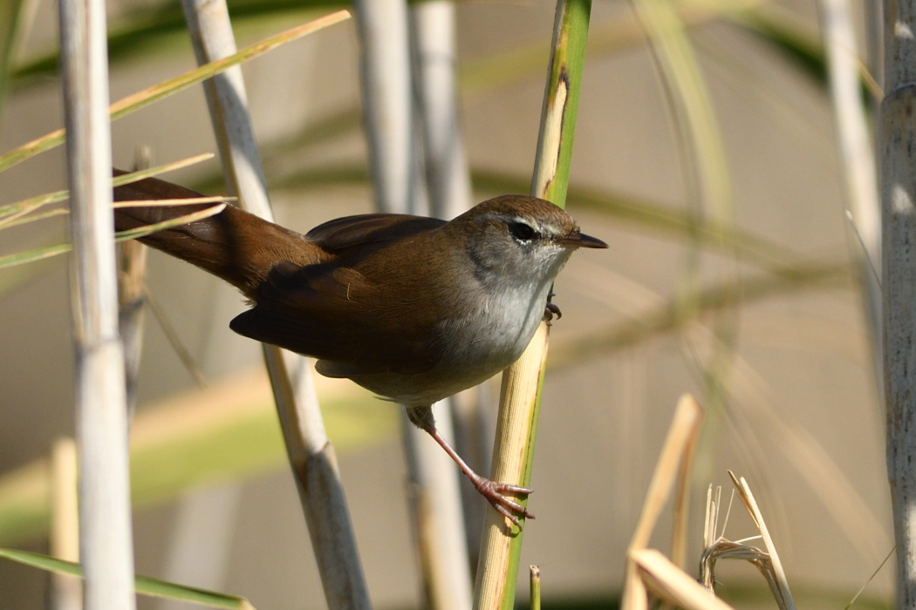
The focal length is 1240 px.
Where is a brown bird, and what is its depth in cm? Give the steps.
Position in the image: (386, 292)
Edges: (118, 229), (539, 321)
Size in pixels = √((539 - 118)² + (321 - 229)²) = 431 px
Actual size ≈ 11.2 cm
Depth = focal length × actual size / size in pixels = 1240 × 11.2 / 431 = 32.2 cm
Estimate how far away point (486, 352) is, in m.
0.312
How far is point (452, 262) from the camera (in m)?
0.323
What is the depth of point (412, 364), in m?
0.325
